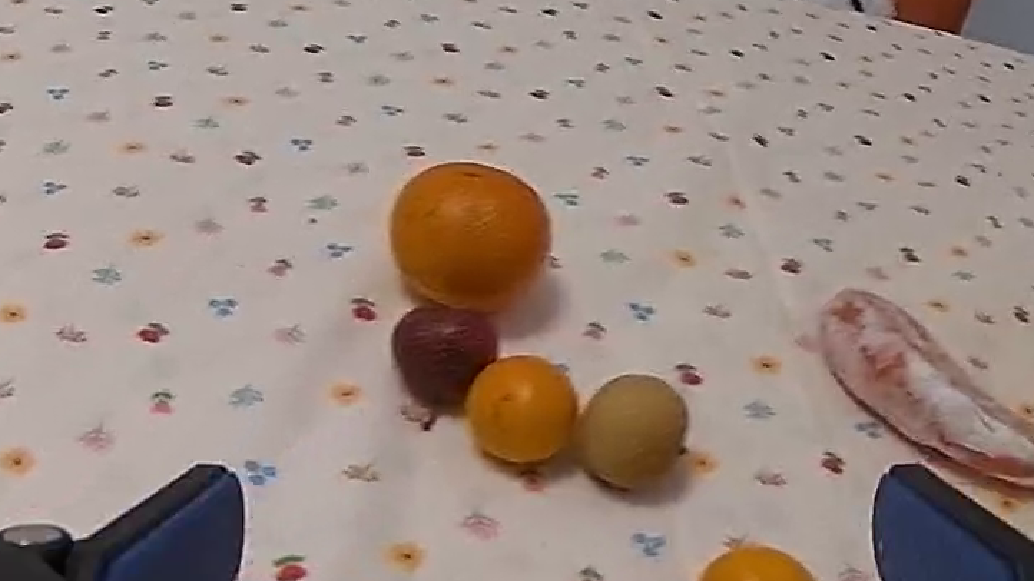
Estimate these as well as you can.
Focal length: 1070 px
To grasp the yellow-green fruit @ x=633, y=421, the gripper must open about 24 mm.
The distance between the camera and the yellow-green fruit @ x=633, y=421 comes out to 239 mm.
